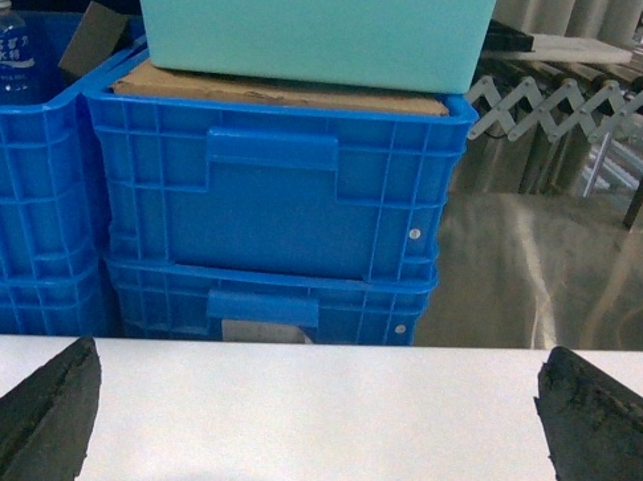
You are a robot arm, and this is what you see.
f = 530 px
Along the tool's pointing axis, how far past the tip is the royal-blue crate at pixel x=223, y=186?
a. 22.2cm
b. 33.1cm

b. 33.1cm

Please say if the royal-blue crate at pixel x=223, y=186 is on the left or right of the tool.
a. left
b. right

a. left

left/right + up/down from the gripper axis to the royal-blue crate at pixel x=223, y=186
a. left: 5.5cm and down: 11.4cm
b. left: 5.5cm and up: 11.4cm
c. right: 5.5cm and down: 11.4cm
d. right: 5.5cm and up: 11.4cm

a. left: 5.5cm and down: 11.4cm

